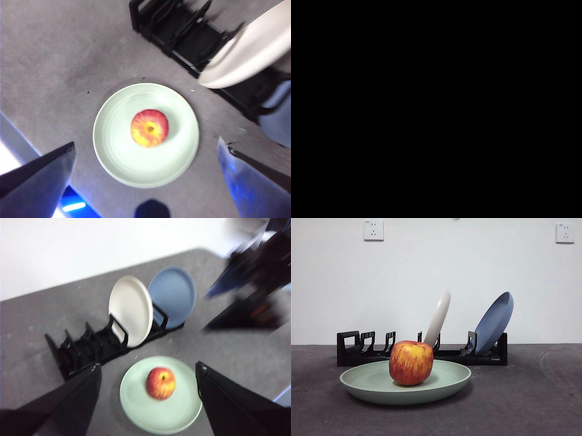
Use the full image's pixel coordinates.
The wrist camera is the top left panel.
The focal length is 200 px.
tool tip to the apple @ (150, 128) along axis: 0.198 meters
